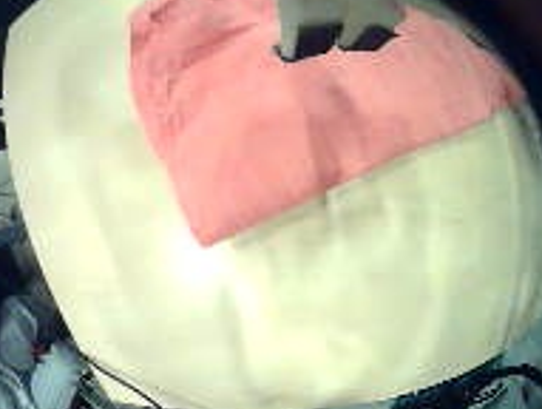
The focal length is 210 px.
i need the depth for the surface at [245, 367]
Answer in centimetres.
19.1 cm.
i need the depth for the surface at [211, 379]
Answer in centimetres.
18.9 cm.
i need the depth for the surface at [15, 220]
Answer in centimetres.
79.3 cm.
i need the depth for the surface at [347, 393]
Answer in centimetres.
20.2 cm.
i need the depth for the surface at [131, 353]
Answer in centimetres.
18.1 cm.
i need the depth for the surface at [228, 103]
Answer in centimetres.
16.0 cm.
